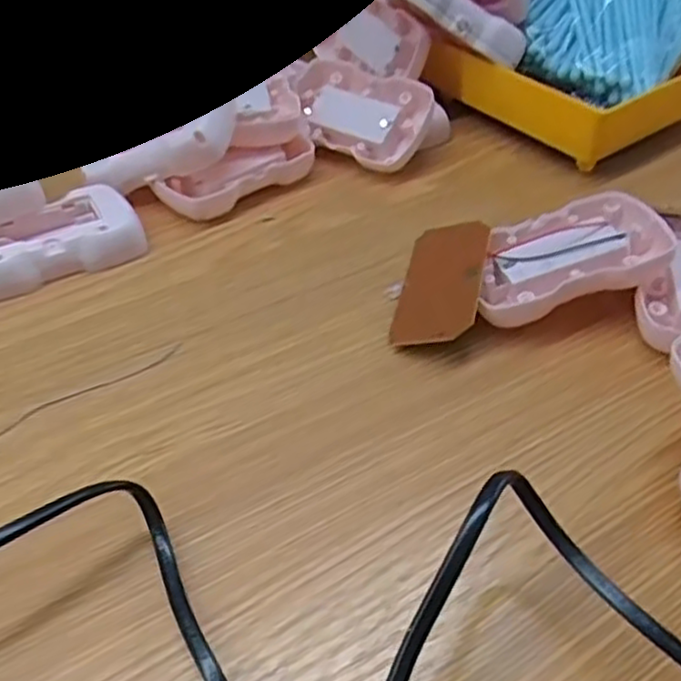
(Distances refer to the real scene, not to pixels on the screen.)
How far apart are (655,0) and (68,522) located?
438 millimetres

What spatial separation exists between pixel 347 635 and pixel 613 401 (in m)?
0.144

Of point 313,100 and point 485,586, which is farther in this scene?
point 313,100

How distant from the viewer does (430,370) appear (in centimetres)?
30.1

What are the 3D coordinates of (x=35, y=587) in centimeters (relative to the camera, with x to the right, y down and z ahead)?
(-9.6, 7.8, 22.9)

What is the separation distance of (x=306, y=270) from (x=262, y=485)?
12.6 centimetres

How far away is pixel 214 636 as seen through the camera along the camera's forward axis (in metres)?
0.217

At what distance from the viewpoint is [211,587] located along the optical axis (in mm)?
229

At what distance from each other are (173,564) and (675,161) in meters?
0.415

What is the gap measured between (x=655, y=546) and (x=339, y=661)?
11.3 cm

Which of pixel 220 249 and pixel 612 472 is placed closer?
pixel 612 472

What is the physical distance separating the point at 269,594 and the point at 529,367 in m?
0.143

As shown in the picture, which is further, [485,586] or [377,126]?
[377,126]

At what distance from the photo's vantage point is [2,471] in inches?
10.42

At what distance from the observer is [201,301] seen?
0.332 meters

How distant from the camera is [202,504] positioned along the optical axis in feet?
0.827

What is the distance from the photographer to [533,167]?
419 millimetres

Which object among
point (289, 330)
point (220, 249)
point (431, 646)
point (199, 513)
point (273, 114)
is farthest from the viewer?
point (273, 114)

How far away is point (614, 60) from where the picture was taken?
1.405 feet

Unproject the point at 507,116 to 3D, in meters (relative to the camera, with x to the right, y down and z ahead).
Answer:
(0.101, -0.135, 0.437)

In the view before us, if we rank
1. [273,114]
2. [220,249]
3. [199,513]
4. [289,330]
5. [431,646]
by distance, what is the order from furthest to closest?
[273,114], [220,249], [289,330], [199,513], [431,646]

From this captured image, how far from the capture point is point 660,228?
1.042 feet

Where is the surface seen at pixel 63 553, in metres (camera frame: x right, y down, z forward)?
(-0.091, 0.070, 0.238)
